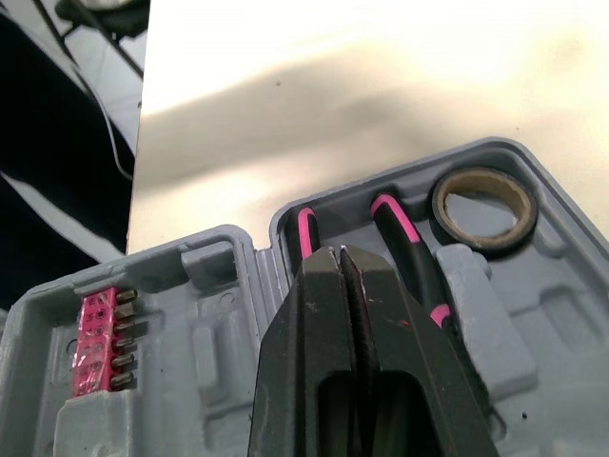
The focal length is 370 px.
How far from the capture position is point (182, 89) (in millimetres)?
273

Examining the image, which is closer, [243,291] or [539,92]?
[243,291]

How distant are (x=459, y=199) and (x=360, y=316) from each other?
120 millimetres

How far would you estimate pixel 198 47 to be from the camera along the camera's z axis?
29.9 cm

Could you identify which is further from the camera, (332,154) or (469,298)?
(332,154)

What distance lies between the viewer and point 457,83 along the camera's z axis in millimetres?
219

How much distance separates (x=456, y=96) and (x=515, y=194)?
0.264 ft

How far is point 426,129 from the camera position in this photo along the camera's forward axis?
0.666ft

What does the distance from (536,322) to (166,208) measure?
0.188 meters

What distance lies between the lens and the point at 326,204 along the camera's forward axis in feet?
0.560

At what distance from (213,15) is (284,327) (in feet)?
1.091

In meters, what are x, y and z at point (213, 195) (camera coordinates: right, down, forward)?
(-0.053, -0.018, 0.211)

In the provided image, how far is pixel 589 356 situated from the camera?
4.91 inches

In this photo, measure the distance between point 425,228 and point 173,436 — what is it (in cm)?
13.4

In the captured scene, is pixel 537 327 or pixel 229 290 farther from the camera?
pixel 229 290

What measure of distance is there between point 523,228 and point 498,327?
0.150 ft

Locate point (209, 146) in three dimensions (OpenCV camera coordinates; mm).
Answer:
(-61, -51, 234)

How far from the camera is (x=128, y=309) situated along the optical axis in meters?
0.171

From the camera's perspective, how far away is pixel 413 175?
17.1 cm

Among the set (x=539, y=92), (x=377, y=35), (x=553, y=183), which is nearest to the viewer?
(x=553, y=183)

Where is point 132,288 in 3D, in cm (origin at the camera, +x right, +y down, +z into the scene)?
(-8.3, 2.9, 17.7)

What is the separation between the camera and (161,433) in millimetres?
142

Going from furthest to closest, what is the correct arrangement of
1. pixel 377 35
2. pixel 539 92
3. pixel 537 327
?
pixel 377 35
pixel 539 92
pixel 537 327
